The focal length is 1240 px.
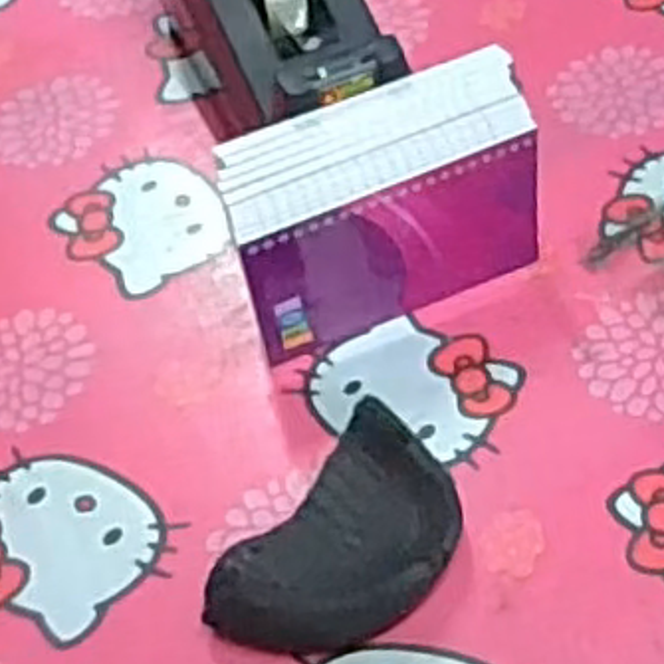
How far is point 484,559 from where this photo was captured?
47.8 cm

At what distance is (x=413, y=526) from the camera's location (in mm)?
468

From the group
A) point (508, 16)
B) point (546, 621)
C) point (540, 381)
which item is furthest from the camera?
point (508, 16)

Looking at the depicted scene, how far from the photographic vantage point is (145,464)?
0.520 meters

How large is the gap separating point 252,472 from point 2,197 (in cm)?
20.8

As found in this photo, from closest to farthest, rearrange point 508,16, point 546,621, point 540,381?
point 546,621
point 540,381
point 508,16

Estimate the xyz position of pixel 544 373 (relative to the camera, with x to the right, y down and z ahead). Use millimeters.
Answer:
(90, 18, 524)

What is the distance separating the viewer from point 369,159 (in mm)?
497

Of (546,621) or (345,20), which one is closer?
(546,621)

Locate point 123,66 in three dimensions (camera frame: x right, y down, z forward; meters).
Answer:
(-0.110, -0.142, 0.667)

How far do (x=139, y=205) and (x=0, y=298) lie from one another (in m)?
0.079

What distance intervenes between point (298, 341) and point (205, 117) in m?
0.157

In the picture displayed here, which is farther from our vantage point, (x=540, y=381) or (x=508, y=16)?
(x=508, y=16)

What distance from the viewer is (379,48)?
0.523 m

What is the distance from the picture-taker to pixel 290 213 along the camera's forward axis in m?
0.487

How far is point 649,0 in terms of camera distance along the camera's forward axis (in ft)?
2.148

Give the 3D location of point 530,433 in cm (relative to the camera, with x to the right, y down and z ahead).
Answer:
(8.2, 4.1, 50.8)

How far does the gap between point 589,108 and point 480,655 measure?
289 millimetres

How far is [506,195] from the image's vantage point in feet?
1.678

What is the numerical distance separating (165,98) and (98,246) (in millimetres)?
101

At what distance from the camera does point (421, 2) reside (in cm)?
67.3

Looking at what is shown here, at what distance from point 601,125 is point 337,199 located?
0.598 feet
